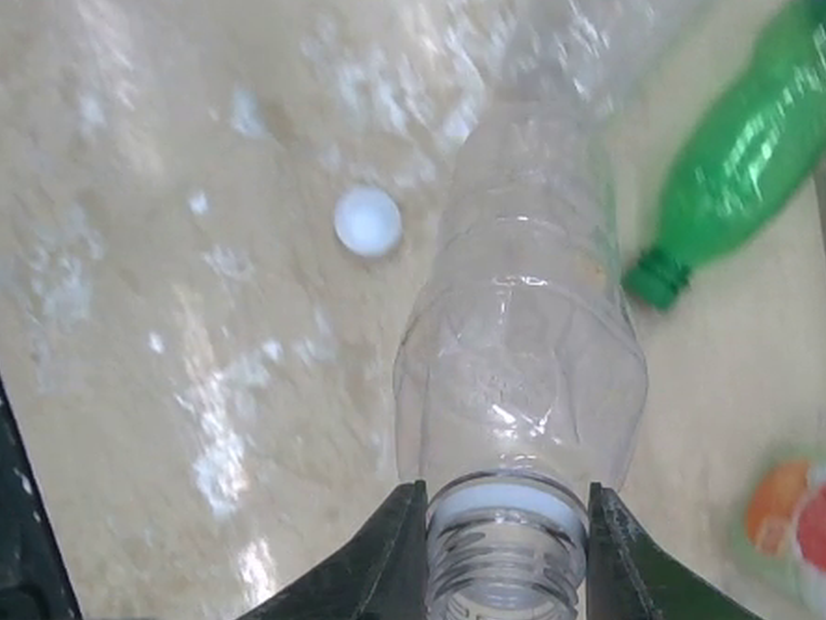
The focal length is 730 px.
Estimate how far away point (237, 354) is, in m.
0.36
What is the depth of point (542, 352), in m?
0.15
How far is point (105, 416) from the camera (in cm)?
34.9
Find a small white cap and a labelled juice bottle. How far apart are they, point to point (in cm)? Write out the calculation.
Small white cap: at (367, 222), depth ~ 35.1 cm
Labelled juice bottle: at (813, 69), depth ~ 33.3 cm
Offset in the image plane ~ 21.9 cm
Depth offset = 35.1 - 33.3 = 1.8 cm
Straight-line distance = sqrt(offset in the image plane**2 + depth offset**2) = sqrt(21.9**2 + 1.8**2) = 22.0 cm
